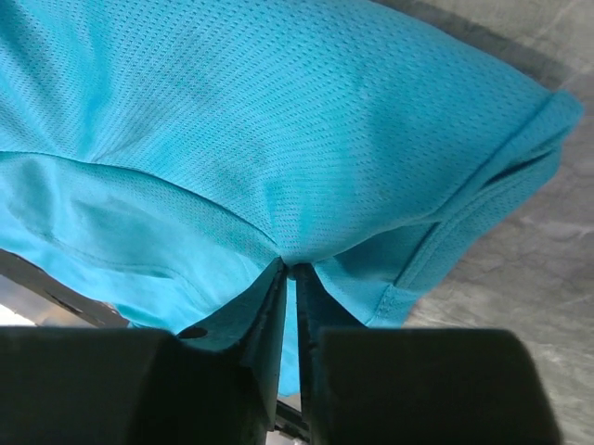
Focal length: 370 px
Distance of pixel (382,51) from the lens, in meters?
0.077 m
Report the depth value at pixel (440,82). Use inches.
3.0 in
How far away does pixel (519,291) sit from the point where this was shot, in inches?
5.0 in
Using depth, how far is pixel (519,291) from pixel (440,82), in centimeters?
8.7 cm
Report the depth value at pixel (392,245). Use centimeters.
12.7 cm
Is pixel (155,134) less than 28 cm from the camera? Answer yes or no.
yes
